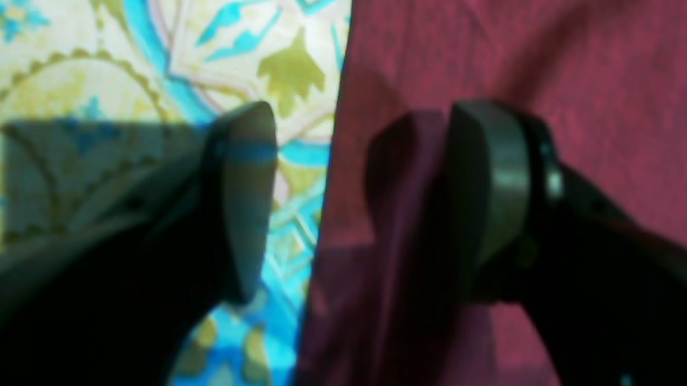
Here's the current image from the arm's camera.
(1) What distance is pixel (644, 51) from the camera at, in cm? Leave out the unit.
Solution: 12.2
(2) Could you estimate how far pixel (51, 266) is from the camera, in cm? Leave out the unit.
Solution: 6.5
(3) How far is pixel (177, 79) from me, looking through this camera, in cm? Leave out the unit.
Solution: 11.5
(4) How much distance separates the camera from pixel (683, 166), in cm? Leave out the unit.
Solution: 12.7
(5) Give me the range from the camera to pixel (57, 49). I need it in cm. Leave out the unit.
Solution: 11.1
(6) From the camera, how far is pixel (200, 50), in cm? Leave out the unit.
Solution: 11.5
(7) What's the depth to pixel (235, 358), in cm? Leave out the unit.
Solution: 12.1
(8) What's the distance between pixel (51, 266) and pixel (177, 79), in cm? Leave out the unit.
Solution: 6.2
